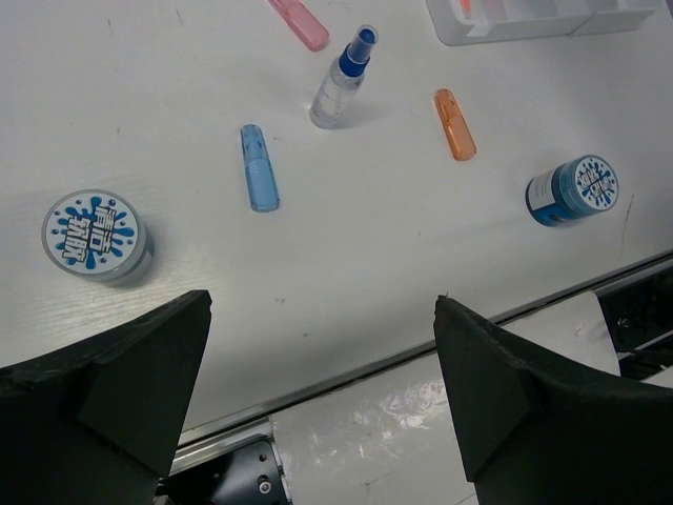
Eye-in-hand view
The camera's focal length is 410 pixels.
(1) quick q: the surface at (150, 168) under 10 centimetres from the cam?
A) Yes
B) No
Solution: B)
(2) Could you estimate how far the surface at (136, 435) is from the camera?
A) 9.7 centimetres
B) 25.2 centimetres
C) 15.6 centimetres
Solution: A)
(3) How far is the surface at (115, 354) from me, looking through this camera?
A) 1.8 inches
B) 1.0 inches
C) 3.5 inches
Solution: C)
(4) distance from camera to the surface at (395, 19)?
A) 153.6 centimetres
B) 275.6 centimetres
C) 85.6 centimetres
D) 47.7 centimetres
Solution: D)
